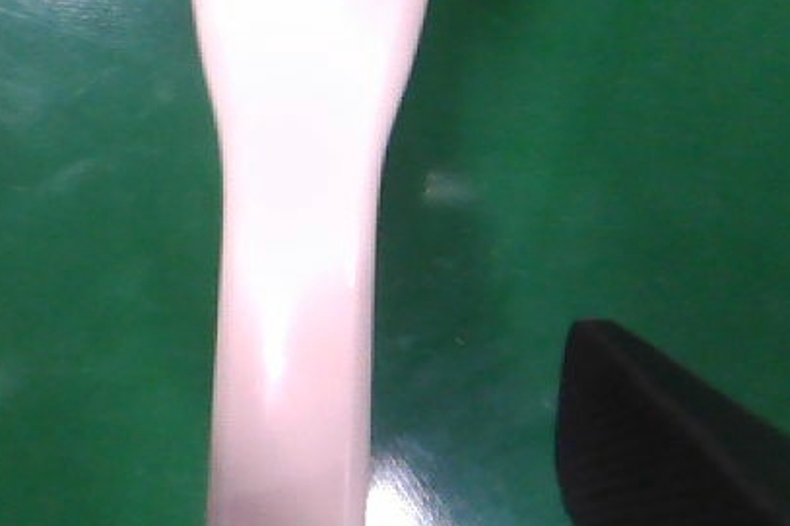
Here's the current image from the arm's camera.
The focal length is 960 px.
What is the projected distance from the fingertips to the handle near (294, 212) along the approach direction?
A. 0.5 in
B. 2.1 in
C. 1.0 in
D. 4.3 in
C.
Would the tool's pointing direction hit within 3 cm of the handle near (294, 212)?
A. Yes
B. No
A.
